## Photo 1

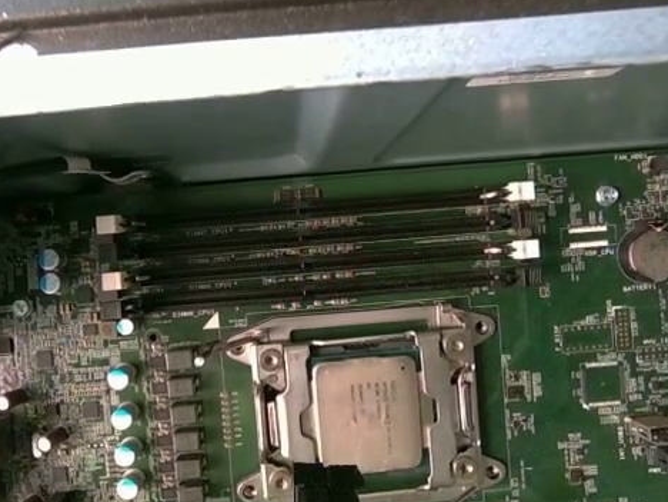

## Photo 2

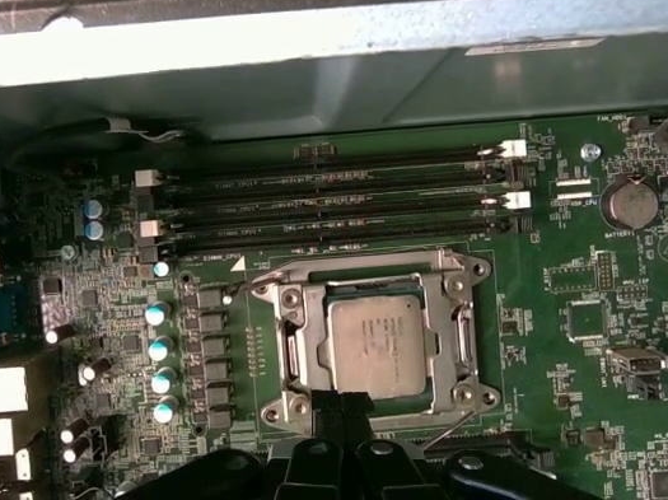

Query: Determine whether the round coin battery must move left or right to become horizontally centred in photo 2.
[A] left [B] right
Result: [A]
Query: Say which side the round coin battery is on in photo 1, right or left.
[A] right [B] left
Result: [A]
